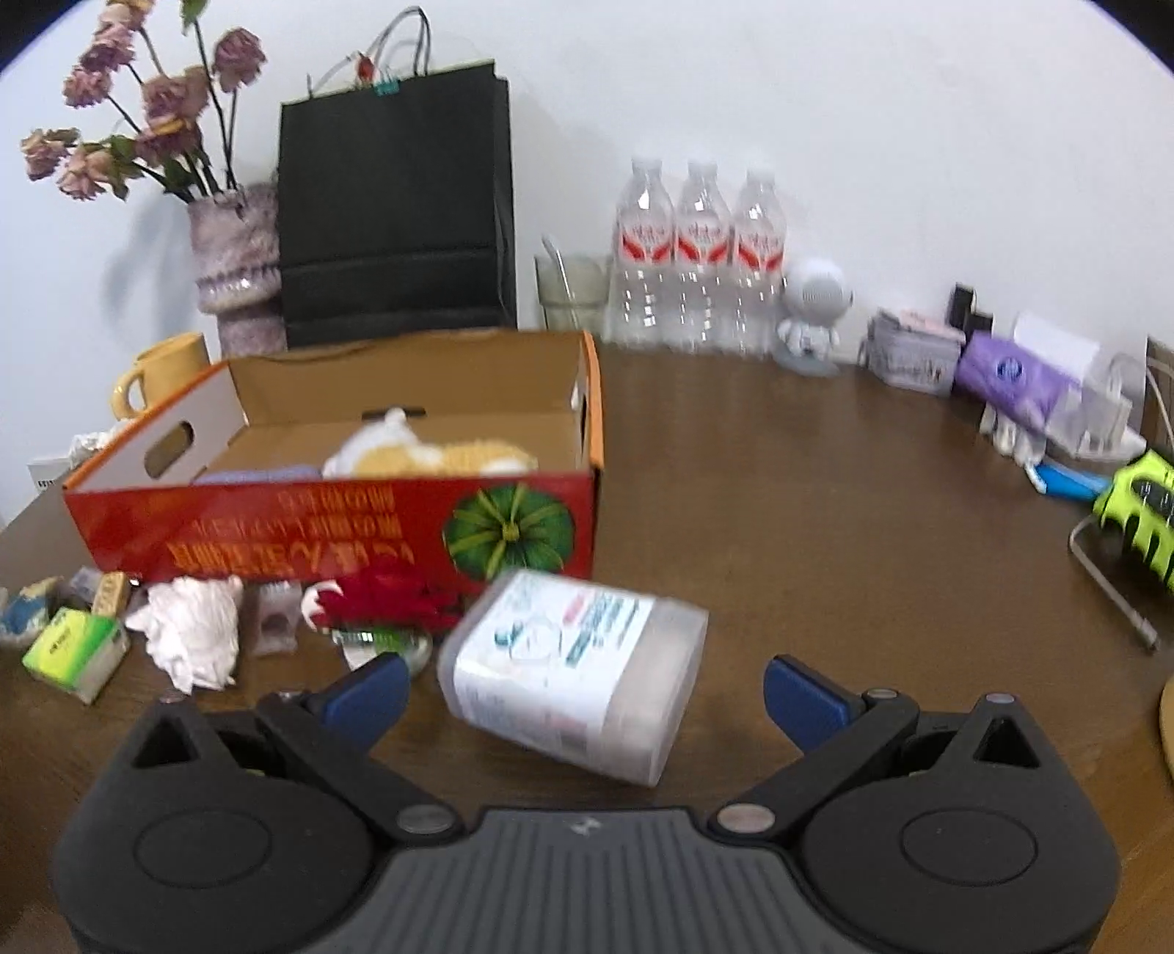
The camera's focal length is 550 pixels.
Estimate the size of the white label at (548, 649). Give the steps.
Real span: about 6.4 cm
Edge pixels: (514, 741), (574, 580)
Span in pixels = sqrt((574 - 514)^2 + (741 - 580)^2) = 172 px
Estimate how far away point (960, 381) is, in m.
0.48
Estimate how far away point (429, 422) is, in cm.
42.9
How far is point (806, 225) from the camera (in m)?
0.54
